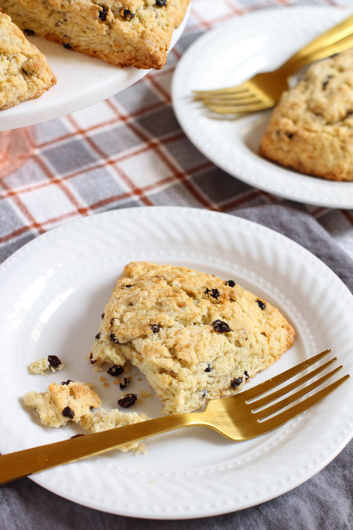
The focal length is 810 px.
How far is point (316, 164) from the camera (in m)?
0.541
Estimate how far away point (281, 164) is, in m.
0.558
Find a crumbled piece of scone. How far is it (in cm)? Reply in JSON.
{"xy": [189, 333], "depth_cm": 41.5}
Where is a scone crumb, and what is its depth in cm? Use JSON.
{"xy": [63, 402], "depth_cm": 39.7}
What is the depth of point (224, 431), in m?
0.397
